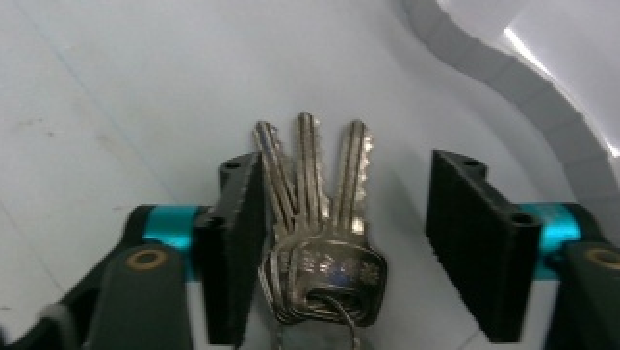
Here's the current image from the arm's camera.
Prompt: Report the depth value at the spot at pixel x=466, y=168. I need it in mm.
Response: 82

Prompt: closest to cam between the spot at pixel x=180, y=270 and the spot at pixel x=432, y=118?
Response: spot at pixel x=180, y=270

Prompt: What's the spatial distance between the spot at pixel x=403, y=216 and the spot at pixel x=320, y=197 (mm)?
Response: 22

